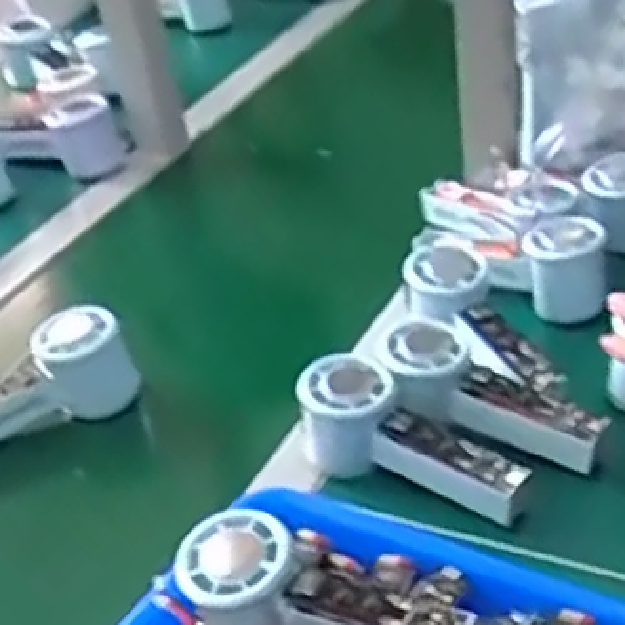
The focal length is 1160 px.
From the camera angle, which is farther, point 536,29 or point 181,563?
point 536,29

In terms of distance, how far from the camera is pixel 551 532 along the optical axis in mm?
671

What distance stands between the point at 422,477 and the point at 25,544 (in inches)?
12.44

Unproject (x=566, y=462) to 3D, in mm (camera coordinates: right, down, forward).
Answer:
(157, 92, 704)

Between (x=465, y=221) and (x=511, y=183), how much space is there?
5.2cm

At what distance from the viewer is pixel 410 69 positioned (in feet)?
6.579

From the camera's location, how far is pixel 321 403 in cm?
70.8

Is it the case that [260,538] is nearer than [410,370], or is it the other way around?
[260,538]

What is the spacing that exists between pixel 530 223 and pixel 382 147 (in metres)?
1.285

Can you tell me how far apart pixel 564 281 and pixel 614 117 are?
0.229 m

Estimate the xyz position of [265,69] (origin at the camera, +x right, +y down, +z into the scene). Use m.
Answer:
(-0.053, -0.286, 1.431)

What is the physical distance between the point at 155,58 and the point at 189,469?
0.493 metres

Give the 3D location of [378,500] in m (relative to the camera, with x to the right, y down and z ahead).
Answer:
(0.041, 0.118, 0.726)

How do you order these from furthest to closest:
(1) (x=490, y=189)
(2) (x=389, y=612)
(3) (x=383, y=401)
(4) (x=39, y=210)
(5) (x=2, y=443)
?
(4) (x=39, y=210)
(1) (x=490, y=189)
(5) (x=2, y=443)
(3) (x=383, y=401)
(2) (x=389, y=612)

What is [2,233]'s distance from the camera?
3.705 ft

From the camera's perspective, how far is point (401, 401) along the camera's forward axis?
718 mm

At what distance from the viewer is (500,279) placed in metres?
0.866

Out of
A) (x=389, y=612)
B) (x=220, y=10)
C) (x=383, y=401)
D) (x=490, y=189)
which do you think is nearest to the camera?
(x=389, y=612)

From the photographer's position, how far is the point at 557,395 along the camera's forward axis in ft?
2.434

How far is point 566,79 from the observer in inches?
38.52

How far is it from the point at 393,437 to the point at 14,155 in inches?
23.31

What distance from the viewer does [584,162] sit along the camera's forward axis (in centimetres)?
95.0
